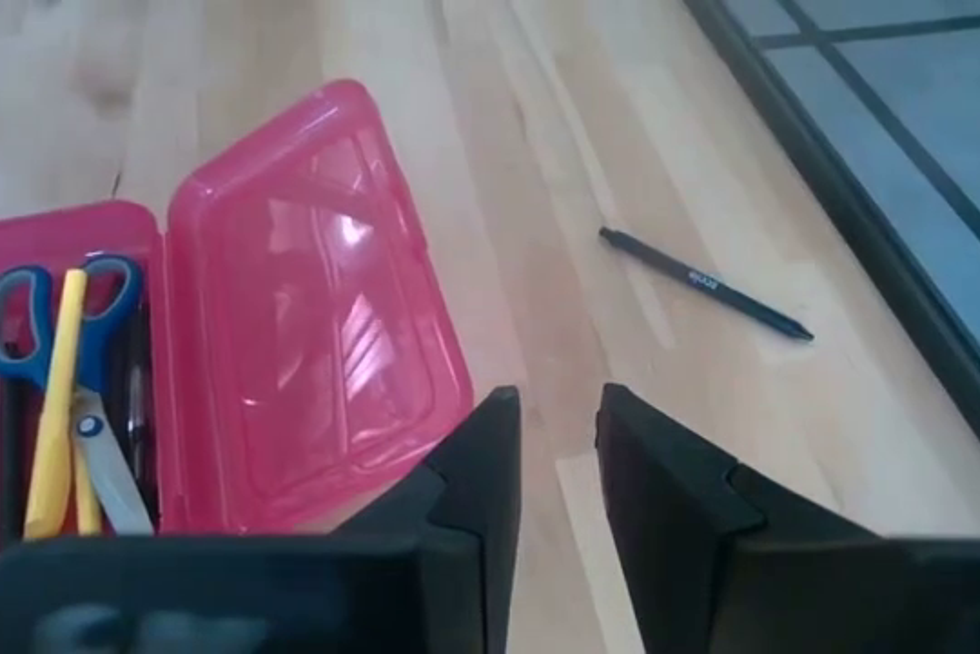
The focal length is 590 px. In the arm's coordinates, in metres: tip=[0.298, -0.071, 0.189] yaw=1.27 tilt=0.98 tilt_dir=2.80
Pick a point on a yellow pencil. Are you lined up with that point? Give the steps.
Yellow pencil: at (60, 400)
Spot straight below the gripper: (493, 613)
Error right in the image ≈ -0.211 m
Error up in the image ≈ 0.084 m
Image right, in the arm's axes = (cos(yaw), sin(yaw)) = (cos(1.27), sin(1.27)) = (0.296, 0.955)
Image up, in the arm's axes = (-sin(yaw), cos(yaw)) = (-0.955, 0.296)
Move = error right · image right + error up · image up = -0.211 · (0.296, 0.955) + 0.084 · (-0.955, 0.296) = (-0.143, -0.177) m
Target = tip + move = (0.298, -0.071) + (-0.143, -0.177) = (0.155, -0.248) m
Length of the move = √((-0.143)² + (-0.177)²) = 0.228 m
Lined up (within 0.02 m)? 0.228 ≥ 0.02, so no
